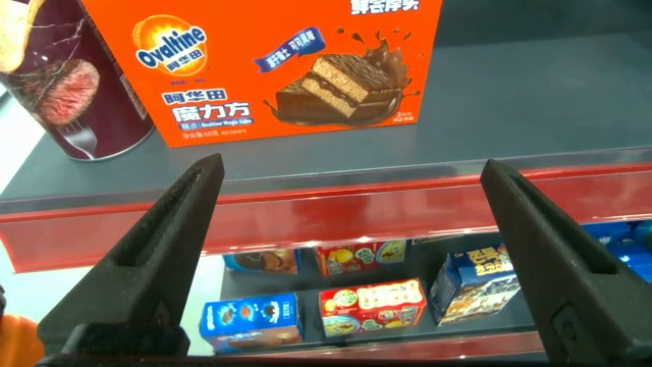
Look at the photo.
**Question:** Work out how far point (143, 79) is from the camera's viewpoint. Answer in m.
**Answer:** Roughly 0.182 meters.

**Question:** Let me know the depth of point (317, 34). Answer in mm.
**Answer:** Approximately 169 millimeters.

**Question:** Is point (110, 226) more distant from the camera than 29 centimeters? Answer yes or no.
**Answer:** no

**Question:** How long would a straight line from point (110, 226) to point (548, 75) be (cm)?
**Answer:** Close to 32.4 centimeters.

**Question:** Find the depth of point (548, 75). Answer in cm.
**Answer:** It's about 25.2 centimeters away.

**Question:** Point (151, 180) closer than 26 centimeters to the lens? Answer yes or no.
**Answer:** yes

